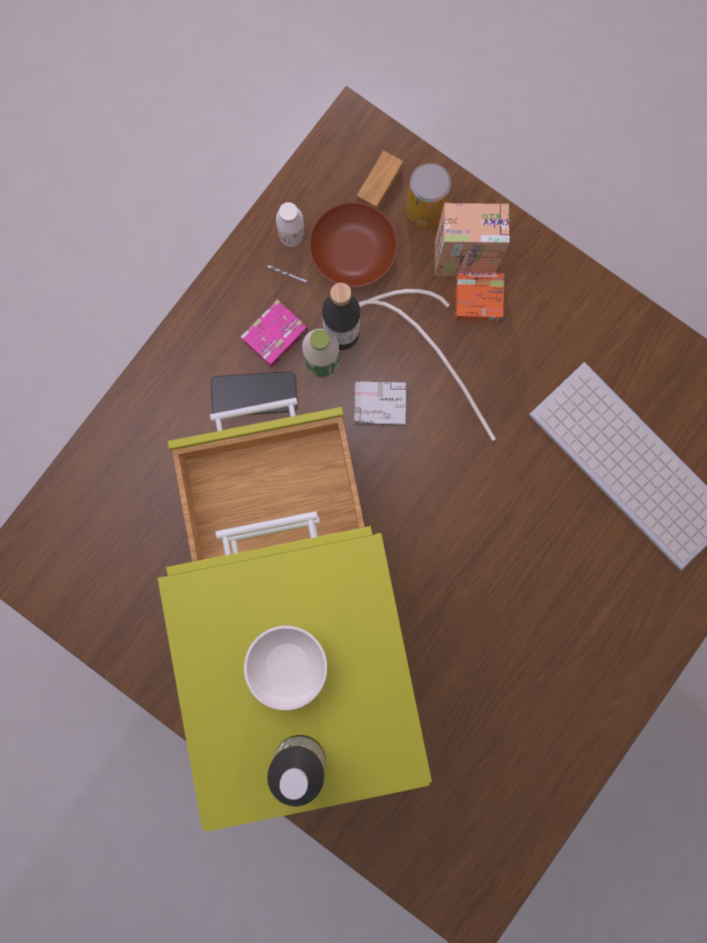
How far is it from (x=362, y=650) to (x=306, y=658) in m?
0.07

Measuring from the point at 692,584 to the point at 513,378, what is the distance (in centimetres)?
45.4

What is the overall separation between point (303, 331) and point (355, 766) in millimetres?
744

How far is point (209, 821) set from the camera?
1180 millimetres

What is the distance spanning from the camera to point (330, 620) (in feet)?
3.96

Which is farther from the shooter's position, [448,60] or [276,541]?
[448,60]

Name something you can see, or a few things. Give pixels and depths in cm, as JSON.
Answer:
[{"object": "box", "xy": [470, 238], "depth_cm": 150.0}]

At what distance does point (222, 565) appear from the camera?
1216mm

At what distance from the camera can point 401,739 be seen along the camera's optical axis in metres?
1.19

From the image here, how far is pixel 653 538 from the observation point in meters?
1.60

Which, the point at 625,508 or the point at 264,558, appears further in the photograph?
the point at 625,508

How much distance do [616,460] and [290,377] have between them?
0.56m

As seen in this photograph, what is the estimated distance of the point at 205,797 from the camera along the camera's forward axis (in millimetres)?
1183

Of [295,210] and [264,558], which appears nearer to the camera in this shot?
[264,558]

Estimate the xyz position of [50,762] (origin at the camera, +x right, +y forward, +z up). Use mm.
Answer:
(-692, 2213, -663)

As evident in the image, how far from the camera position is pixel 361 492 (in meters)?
1.62

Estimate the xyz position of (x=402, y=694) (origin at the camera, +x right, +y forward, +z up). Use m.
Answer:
(0.061, 1.199, -0.276)

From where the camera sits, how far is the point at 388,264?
163.8 cm
